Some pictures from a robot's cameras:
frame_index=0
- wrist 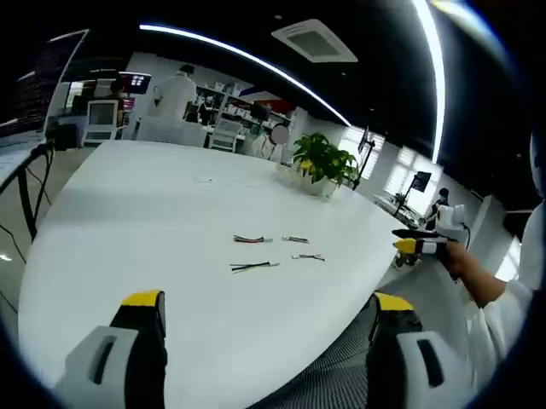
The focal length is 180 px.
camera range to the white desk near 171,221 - 0.326 meters
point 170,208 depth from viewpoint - 0.364 meters
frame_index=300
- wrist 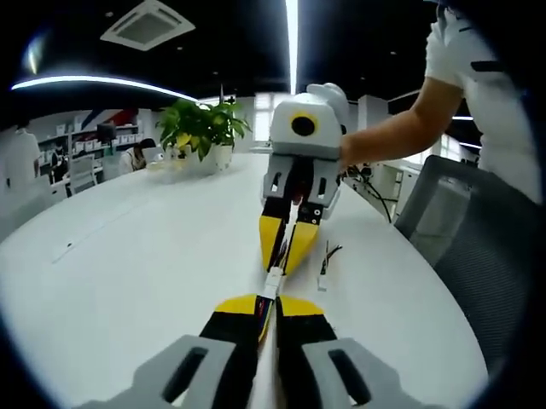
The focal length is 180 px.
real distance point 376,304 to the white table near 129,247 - 0.313 meters
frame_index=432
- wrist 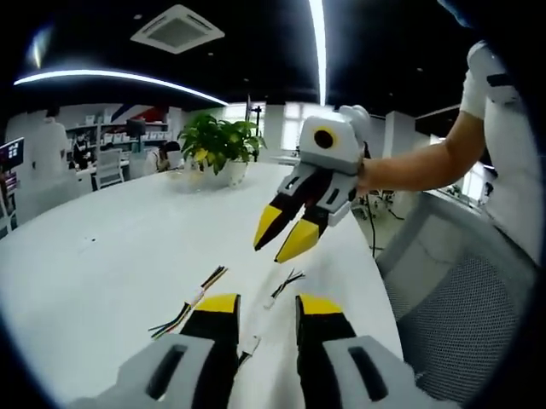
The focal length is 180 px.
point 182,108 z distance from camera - 4.812 meters
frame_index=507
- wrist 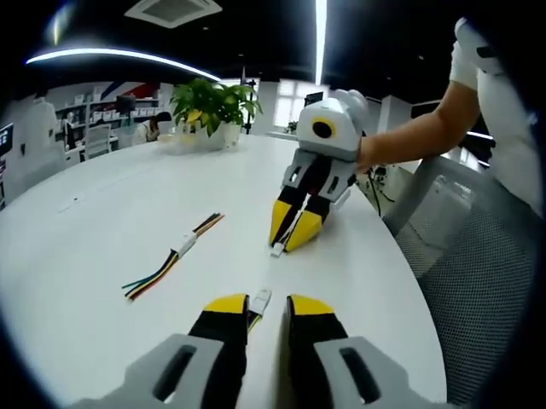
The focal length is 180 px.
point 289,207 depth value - 0.196 meters
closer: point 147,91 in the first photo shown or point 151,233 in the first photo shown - point 151,233 in the first photo shown
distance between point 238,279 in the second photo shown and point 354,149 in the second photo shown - 0.249 meters
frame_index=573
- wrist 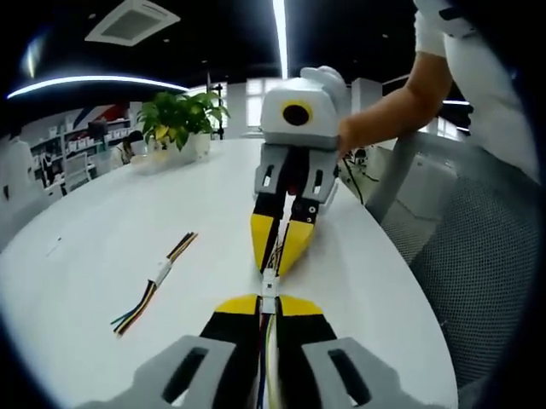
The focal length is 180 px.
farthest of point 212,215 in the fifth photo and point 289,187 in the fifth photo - point 212,215 in the fifth photo
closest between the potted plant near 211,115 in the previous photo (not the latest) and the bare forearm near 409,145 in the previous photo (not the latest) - the bare forearm
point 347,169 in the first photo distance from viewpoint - 0.863 meters
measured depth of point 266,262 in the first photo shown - 0.333 meters
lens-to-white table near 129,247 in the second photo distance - 0.196 meters
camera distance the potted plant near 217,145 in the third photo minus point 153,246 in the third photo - 0.356 meters
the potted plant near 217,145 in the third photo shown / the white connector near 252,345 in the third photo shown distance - 0.663 meters
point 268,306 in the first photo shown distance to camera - 0.240 meters
